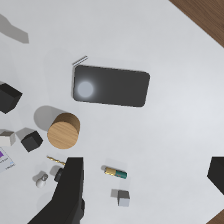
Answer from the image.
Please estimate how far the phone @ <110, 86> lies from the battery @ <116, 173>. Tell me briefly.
Around 197 mm.
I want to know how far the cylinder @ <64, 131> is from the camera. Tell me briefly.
Roughly 296 mm.
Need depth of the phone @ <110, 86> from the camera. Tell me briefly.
Around 323 mm.
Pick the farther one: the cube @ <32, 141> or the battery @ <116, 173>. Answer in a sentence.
The battery is farther.
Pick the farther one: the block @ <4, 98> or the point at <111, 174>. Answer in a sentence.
It's the point at <111, 174>.
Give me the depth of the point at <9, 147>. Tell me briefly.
352 mm or so.
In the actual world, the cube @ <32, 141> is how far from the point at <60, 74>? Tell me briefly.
Looks like 145 mm.
